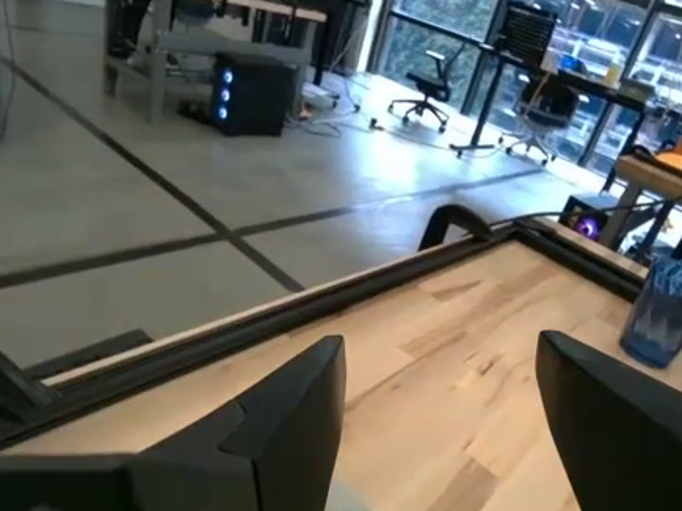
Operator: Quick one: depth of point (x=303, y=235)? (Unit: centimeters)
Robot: around 243.1cm
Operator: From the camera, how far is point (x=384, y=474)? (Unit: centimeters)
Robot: around 36.6cm
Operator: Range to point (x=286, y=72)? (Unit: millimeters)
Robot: around 3365mm
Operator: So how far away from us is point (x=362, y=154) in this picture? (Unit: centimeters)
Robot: around 373.3cm
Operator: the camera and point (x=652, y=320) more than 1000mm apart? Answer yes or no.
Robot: no
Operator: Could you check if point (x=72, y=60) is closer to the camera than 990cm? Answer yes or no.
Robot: yes
